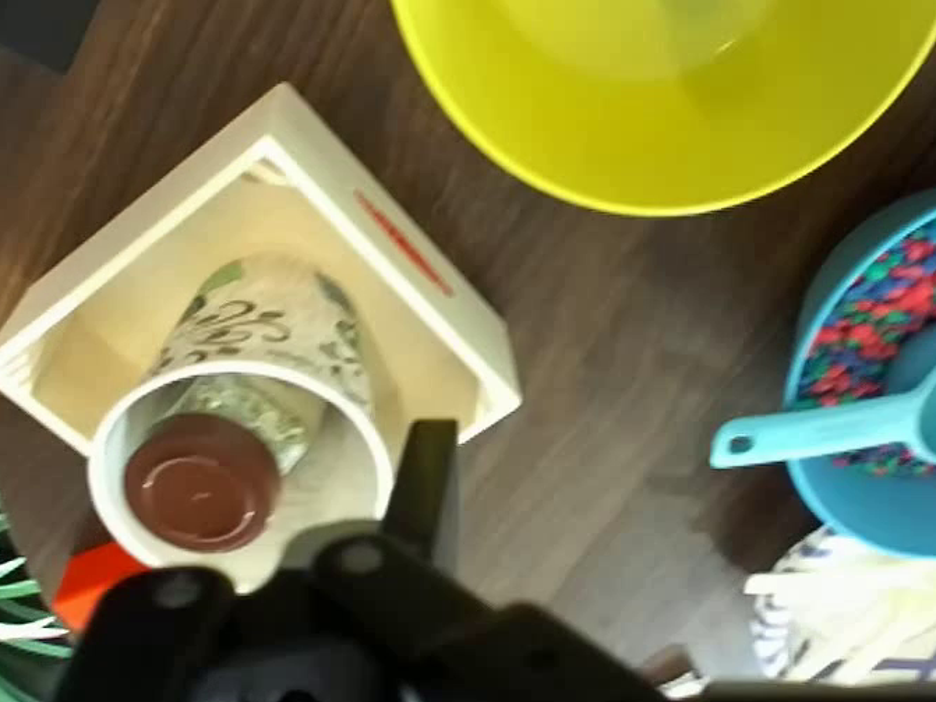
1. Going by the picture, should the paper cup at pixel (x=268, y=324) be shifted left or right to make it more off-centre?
Left
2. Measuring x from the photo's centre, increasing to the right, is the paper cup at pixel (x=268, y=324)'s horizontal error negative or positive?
Negative
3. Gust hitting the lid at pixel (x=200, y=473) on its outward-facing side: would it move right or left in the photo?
Right
